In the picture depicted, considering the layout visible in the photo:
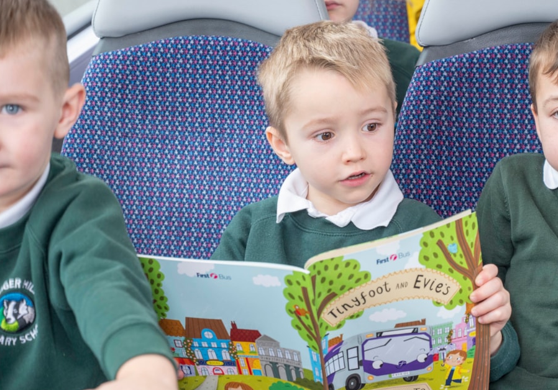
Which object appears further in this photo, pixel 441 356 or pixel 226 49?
pixel 226 49

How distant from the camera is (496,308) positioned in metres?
1.10

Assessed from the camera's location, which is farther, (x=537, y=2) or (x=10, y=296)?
(x=537, y=2)

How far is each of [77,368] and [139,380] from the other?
347mm

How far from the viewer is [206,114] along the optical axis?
5.18ft

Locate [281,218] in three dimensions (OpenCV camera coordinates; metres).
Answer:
(0.00, 0.04, 1.37)

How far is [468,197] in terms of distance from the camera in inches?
60.1

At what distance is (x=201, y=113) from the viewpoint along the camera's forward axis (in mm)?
1580

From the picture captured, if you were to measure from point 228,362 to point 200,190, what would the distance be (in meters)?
0.51

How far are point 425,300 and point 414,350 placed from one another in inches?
3.1

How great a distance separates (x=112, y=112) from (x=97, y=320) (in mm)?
760

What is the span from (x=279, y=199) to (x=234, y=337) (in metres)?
0.36

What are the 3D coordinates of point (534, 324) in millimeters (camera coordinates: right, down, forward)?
(425, 215, 1286)

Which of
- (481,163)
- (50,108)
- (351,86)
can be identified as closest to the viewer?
(50,108)

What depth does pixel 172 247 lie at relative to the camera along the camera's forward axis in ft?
5.10

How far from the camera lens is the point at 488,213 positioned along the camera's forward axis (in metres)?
1.42

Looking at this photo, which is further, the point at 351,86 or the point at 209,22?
the point at 209,22

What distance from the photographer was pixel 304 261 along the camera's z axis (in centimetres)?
134

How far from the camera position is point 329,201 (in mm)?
1401

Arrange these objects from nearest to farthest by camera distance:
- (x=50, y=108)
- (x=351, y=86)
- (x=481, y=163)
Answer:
(x=50, y=108)
(x=351, y=86)
(x=481, y=163)

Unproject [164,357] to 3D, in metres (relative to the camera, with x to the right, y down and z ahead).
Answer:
(-0.12, 0.17, 0.83)

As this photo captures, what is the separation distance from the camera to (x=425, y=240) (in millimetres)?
1008

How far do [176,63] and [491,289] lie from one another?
2.64ft
